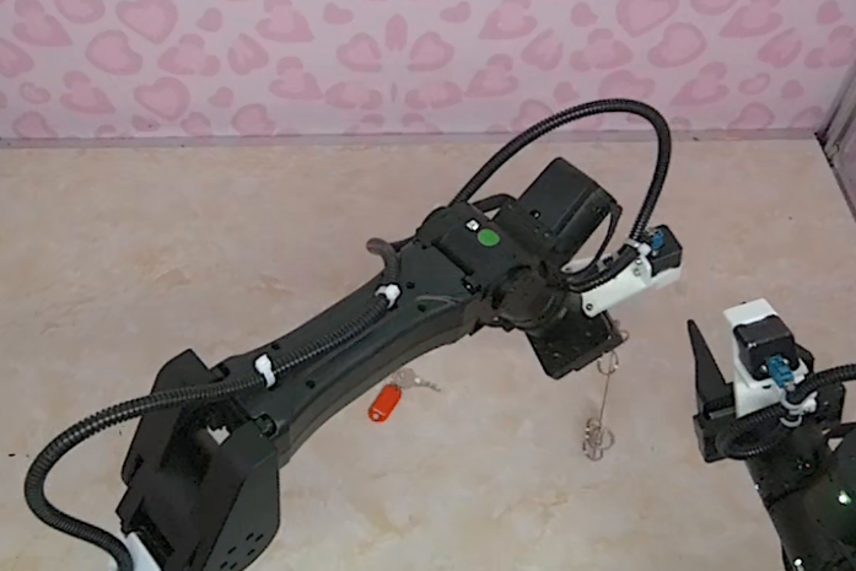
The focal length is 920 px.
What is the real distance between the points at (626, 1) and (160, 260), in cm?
64.3
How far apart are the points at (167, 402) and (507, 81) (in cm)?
77.1
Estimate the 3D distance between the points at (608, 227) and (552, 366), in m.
0.136
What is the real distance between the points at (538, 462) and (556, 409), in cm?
6.2
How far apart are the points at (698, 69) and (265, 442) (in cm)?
88.5
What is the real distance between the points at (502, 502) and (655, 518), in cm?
15.1
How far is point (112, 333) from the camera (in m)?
1.044
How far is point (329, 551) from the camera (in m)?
0.883
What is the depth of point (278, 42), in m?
1.143
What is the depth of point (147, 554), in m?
0.576
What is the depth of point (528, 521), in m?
0.905
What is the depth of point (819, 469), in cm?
57.2
